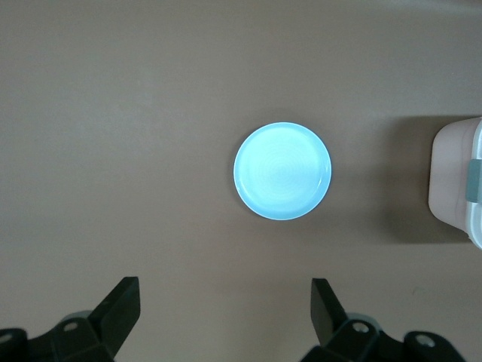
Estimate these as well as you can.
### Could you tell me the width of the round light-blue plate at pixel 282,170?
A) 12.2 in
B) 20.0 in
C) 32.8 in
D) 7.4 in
D

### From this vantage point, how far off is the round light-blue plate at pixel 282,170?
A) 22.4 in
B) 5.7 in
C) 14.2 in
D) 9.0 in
A

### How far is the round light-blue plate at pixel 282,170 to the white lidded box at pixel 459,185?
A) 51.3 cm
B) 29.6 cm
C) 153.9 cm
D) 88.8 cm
B

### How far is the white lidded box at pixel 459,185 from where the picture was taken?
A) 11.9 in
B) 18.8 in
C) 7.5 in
B

